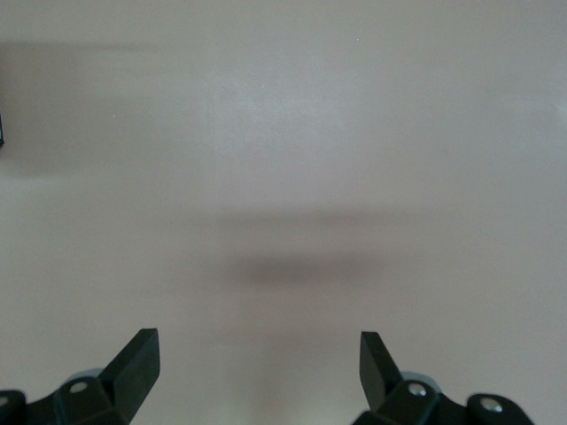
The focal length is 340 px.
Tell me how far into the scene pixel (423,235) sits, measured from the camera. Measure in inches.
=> 22.4
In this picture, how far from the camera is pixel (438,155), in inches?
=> 21.5
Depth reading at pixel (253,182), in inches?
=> 21.9
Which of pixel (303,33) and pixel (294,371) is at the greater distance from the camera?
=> pixel (294,371)
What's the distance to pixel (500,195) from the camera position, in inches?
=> 21.9
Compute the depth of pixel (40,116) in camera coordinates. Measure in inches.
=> 21.3
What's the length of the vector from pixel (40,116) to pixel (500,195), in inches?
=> 29.6
